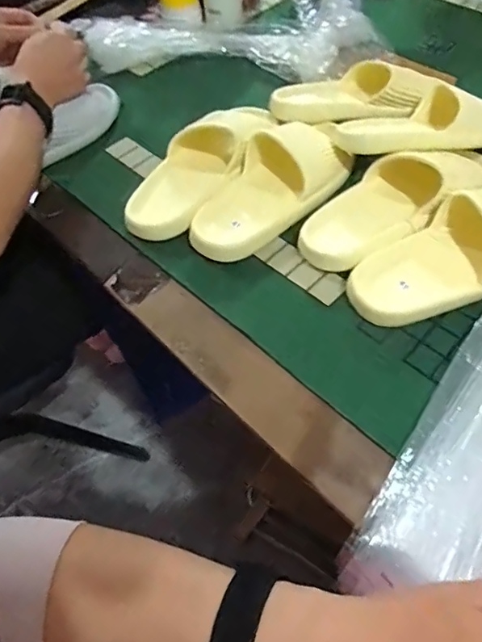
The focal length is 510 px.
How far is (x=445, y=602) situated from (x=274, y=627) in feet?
0.282

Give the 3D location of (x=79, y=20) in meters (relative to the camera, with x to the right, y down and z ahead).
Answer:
(-0.282, -0.526, 0.889)

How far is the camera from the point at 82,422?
1164 mm

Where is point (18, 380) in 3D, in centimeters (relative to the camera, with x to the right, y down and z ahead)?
(-33.3, 8.9, 78.4)

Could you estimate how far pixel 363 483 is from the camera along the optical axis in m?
0.429

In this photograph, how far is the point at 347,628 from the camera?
252 millimetres

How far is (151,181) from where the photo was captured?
625 mm

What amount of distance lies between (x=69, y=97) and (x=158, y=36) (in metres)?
0.200

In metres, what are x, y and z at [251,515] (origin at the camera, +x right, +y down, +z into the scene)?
(0.019, 0.341, 0.906)

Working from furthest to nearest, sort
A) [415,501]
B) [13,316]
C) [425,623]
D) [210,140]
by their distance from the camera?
[13,316], [210,140], [415,501], [425,623]

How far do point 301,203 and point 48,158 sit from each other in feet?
1.121

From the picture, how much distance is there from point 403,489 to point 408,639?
178 mm

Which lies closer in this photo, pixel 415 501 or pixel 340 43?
pixel 415 501

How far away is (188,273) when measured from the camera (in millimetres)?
566

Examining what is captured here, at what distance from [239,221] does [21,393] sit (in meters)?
0.461

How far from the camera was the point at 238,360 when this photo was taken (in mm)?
522

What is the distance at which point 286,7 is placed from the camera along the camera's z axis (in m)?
0.908

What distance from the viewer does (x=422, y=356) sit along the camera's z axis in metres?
0.484

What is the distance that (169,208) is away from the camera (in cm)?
59.5

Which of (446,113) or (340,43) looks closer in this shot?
(446,113)

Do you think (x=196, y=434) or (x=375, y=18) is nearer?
(x=375, y=18)

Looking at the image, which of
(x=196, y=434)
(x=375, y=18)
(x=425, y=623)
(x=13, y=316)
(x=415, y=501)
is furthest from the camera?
(x=196, y=434)

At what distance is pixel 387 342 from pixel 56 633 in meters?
0.363
